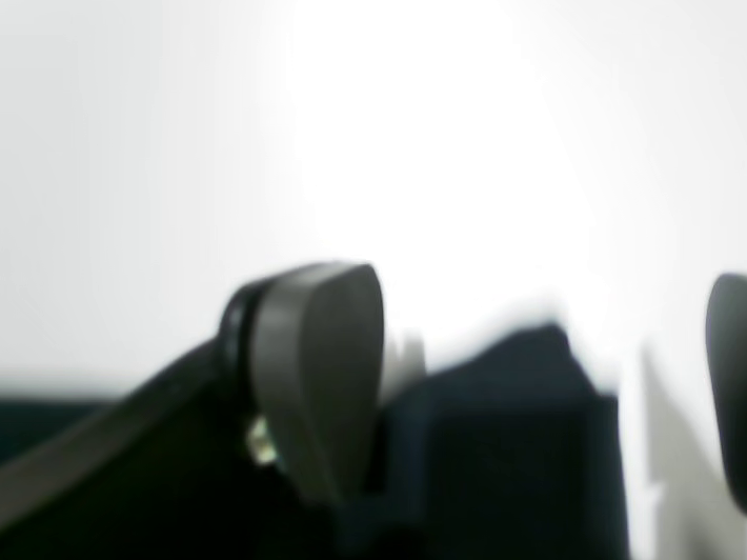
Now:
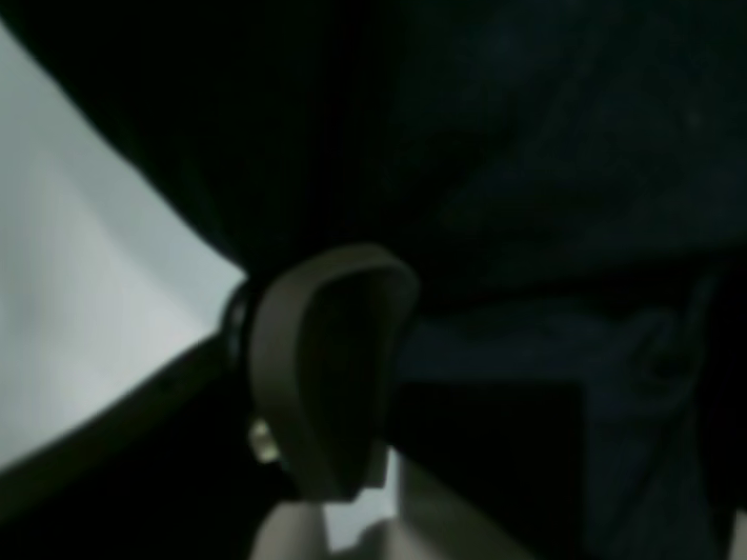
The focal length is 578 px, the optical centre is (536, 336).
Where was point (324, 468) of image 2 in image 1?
on the gripper
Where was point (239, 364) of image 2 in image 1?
on the gripper
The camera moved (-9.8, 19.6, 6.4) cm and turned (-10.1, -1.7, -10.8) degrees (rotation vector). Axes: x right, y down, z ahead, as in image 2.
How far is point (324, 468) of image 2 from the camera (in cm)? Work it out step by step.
Same point in image 1: it moves with the camera, so can't triangulate
Estimated depth ≈ 8.2 cm
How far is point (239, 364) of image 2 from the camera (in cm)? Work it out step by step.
Same point in image 1: it moves with the camera, so can't triangulate
Estimated depth ≈ 7.3 cm
